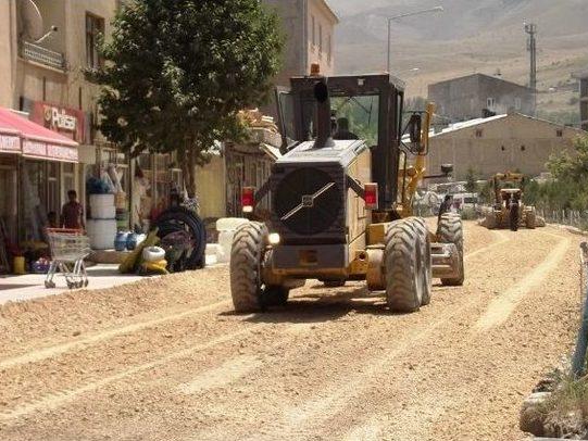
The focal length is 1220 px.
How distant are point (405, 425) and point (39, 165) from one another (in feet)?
63.1

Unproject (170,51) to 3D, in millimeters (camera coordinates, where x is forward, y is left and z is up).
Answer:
(26826, 2730, 3724)

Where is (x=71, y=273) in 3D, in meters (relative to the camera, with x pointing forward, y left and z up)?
(20.55, 3.76, -0.89)

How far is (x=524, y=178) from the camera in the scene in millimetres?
63316

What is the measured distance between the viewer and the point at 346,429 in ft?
28.4

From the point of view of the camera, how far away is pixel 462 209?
239 feet

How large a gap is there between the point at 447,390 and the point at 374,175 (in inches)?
303

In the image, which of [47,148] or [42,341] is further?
[47,148]

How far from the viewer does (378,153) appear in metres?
17.5

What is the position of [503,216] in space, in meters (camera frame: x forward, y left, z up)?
(54.06, -9.28, 0.17)

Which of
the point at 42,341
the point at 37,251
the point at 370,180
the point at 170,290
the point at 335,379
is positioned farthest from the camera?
the point at 37,251

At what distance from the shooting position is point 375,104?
17.5 metres

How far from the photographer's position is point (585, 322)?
8911 mm

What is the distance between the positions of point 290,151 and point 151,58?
11.1 metres

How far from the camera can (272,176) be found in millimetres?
15435

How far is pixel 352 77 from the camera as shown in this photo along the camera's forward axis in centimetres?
1747

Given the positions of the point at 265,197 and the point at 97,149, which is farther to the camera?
the point at 97,149

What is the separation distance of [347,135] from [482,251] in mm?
17503

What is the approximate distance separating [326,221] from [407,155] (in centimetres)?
394

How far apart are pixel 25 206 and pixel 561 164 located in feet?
153

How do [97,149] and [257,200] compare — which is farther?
[97,149]

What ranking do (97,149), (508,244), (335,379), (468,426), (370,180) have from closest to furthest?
(468,426), (335,379), (370,180), (97,149), (508,244)

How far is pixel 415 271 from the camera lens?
51.9 feet
